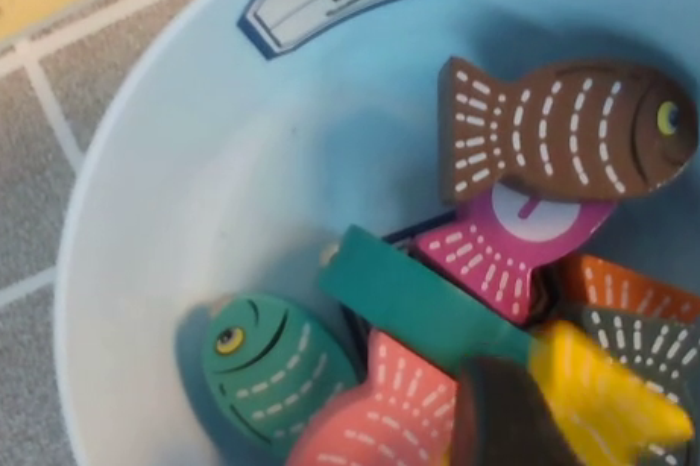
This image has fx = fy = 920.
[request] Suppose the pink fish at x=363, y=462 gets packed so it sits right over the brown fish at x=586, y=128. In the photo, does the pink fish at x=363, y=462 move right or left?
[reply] right
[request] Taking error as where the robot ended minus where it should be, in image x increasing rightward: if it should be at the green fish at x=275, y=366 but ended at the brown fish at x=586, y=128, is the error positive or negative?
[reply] positive
